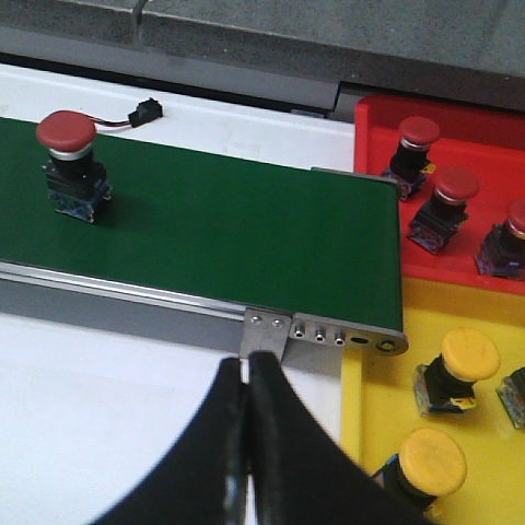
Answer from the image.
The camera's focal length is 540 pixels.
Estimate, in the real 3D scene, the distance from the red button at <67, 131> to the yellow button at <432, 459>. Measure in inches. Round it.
12

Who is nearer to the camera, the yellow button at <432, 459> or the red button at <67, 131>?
yellow button

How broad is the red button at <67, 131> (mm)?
37

